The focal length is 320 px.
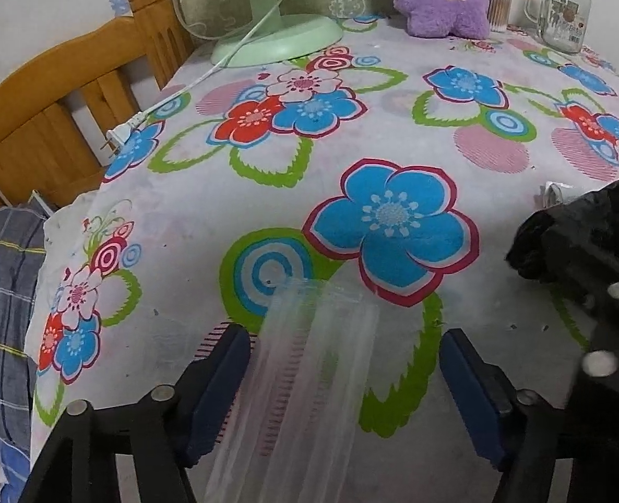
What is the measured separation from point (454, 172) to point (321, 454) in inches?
6.41

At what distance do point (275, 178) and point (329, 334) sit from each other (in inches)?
4.05

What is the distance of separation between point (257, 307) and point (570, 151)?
0.239m

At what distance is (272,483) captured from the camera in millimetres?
96

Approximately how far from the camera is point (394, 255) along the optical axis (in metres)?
0.146

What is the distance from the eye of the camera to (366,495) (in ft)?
0.293

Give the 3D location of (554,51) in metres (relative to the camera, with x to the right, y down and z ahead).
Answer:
(0.358, -0.303, 0.304)

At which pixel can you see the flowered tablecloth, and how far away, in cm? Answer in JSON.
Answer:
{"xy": [339, 132], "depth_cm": 21.0}

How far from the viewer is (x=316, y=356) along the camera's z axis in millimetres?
124

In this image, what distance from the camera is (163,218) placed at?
0.186m

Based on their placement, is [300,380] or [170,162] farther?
[170,162]

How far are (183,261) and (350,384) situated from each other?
10.6 cm

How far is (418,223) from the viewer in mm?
154

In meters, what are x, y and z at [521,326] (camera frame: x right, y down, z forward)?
(0.090, 0.033, 0.114)

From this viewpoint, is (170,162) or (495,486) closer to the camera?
(495,486)

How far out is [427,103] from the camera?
22.2 cm

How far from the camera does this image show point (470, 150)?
0.599 ft
